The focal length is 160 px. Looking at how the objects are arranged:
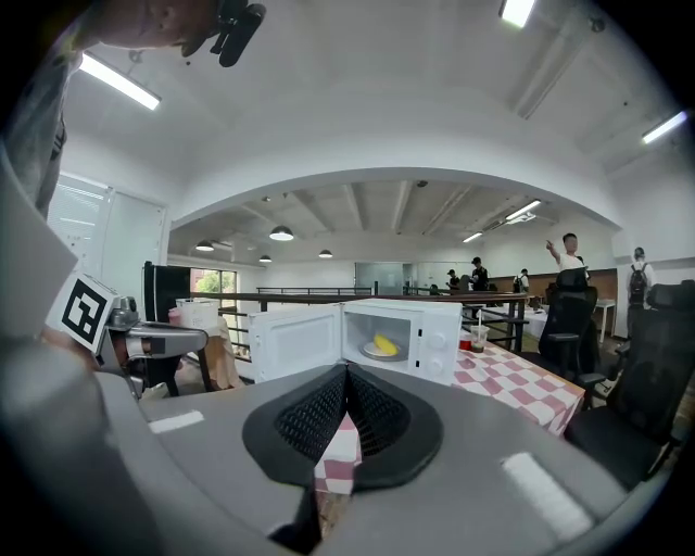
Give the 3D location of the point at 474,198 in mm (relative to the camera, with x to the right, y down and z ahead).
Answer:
(3056, -2017, 3179)

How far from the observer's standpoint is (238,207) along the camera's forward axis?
3555 mm

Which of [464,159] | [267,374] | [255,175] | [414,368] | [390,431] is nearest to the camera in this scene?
[390,431]

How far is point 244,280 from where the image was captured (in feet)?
17.448

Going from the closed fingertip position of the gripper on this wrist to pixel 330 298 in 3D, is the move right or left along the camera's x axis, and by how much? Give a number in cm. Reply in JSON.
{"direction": "left", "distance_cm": 14.0}

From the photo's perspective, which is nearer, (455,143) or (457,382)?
(457,382)

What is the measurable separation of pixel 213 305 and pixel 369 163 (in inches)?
70.95

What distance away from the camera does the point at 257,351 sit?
1.281 ft

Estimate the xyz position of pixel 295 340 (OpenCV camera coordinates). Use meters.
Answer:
(-0.167, 0.190, 0.493)

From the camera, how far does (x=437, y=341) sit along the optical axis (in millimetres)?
401

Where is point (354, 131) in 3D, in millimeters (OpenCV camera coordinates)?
(64, -1565, 1375)

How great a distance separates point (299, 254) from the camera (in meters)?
5.305

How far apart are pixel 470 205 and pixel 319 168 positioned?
13.602ft

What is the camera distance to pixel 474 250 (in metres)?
4.673

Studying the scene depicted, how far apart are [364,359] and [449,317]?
360 millimetres

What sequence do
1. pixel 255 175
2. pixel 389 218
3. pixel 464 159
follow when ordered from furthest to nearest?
pixel 389 218
pixel 255 175
pixel 464 159

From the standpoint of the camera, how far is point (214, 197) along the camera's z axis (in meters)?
1.672

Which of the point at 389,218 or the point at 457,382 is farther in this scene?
the point at 389,218

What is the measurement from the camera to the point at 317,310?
56.5 centimetres

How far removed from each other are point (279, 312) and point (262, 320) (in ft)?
0.193

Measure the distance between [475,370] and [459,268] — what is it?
5.307 metres

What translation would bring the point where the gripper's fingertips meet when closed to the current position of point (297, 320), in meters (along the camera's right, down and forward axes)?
(-0.154, 0.073, 0.388)

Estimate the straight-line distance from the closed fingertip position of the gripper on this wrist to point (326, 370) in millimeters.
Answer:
16

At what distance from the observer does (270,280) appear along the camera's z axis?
532.5 centimetres

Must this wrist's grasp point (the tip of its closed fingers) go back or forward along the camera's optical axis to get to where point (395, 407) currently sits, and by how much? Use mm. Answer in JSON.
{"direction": "back", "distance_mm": 45}

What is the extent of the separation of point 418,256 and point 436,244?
735mm
